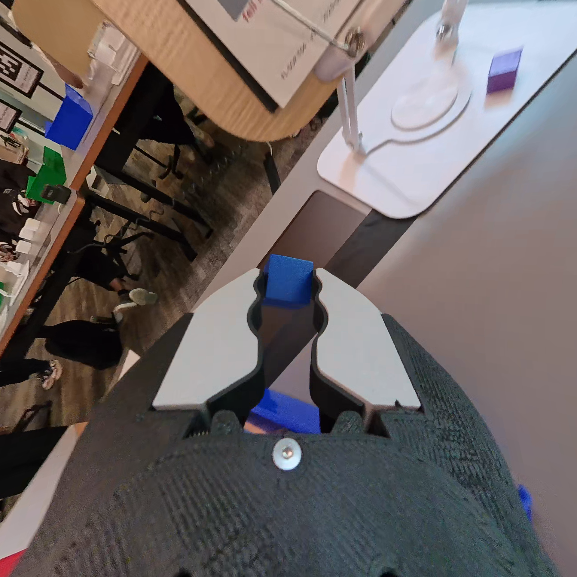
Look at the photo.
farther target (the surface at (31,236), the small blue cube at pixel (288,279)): the surface at (31,236)
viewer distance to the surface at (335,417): 2.9 inches
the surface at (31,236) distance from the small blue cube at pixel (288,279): 80.7 inches
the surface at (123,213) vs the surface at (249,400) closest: the surface at (249,400)
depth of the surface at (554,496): 6.1 inches
